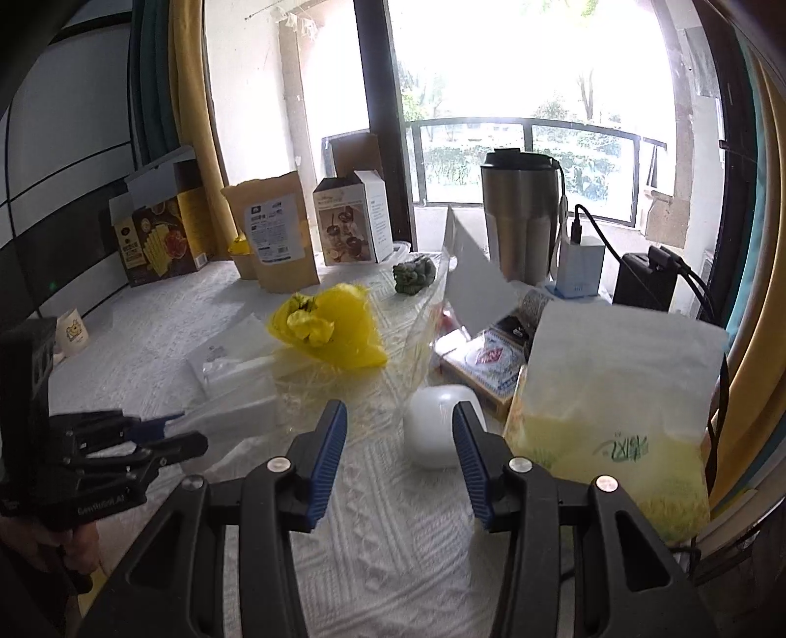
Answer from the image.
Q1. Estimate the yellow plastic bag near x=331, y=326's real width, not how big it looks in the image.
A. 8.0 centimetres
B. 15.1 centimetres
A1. A. 8.0 centimetres

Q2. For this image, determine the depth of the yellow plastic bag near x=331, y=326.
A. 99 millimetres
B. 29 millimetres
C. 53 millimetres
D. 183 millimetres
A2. D. 183 millimetres

